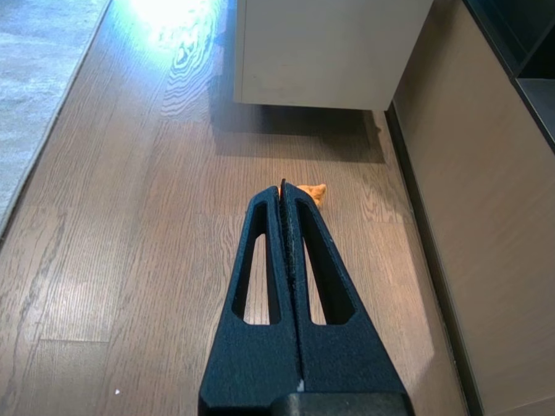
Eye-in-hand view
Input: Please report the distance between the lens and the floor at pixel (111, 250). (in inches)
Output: 31.7
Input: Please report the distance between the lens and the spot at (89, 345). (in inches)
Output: 27.0
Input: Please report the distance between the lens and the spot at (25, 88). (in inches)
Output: 42.0
